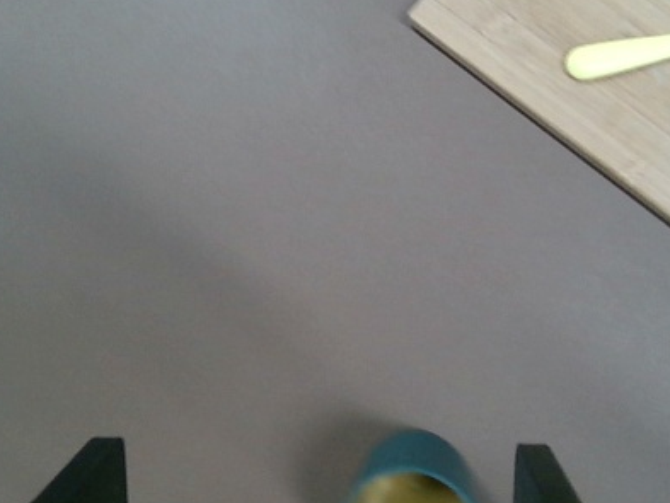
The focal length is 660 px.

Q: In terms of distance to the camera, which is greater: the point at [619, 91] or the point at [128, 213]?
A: The point at [128, 213]
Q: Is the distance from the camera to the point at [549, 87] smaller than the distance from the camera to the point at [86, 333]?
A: Yes
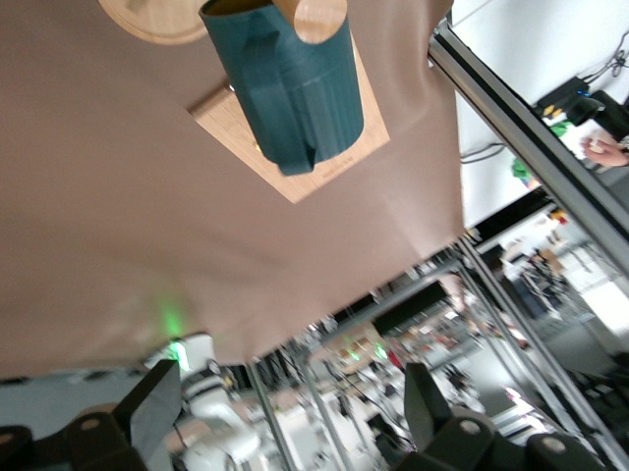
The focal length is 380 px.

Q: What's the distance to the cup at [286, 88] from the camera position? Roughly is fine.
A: 0.20 m
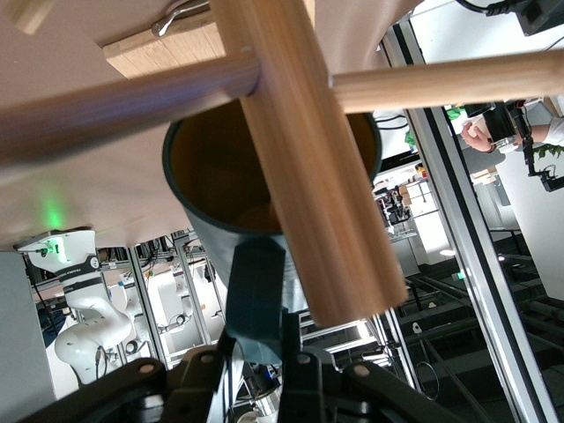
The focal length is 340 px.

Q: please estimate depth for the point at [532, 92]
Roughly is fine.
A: 0.07 m
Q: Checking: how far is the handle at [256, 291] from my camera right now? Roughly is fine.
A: 0.11 m
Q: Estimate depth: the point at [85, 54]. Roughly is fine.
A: 0.37 m
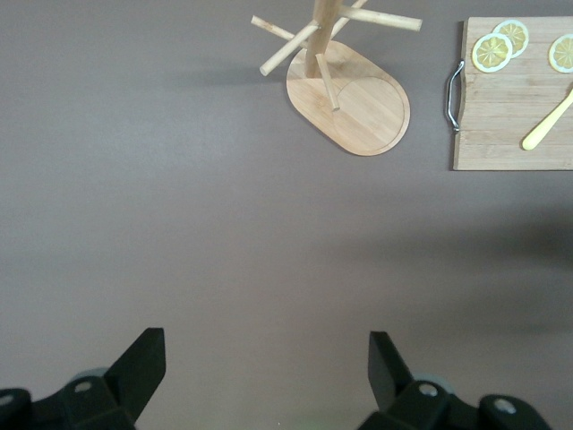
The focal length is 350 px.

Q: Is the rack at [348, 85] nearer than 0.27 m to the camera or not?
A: No
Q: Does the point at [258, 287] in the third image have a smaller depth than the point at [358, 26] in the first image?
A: Yes
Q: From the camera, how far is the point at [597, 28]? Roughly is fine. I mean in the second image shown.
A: 0.81 m
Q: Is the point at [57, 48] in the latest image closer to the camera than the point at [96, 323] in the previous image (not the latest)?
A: Yes
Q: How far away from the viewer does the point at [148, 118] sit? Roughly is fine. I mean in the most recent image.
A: 0.58 m
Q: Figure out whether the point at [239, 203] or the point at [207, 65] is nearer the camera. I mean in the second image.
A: The point at [207, 65]
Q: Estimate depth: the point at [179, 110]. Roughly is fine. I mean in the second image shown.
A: 0.51 m
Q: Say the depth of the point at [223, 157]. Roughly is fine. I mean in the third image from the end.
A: 0.62 m
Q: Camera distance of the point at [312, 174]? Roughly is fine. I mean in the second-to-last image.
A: 0.08 m
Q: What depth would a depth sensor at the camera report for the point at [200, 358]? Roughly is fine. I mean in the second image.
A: 1.19 m
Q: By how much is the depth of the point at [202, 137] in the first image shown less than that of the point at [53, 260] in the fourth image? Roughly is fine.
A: 0.14 m
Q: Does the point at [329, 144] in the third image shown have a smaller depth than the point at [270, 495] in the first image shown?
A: Yes
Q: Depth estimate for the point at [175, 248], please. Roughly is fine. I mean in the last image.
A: 0.62 m
